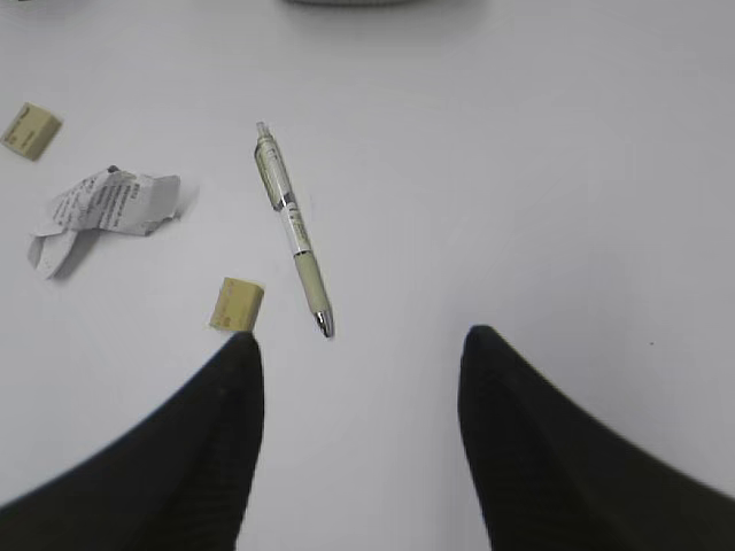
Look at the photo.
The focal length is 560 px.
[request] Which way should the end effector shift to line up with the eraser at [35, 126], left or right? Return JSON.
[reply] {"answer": "left"}
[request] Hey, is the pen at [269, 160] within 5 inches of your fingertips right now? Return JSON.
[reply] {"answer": false}
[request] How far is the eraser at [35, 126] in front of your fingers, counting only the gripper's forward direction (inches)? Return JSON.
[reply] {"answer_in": 10.7}
